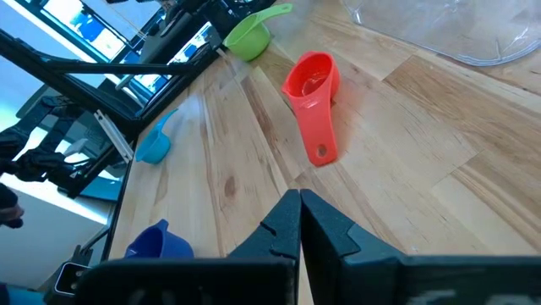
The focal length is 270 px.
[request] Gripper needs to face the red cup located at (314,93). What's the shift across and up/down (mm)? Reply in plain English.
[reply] Needs 29 millimeters to the right and 14 millimeters up to point at the red cup located at (314,93).
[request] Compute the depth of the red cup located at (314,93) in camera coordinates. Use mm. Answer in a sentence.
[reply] I'd estimate 277 millimeters.
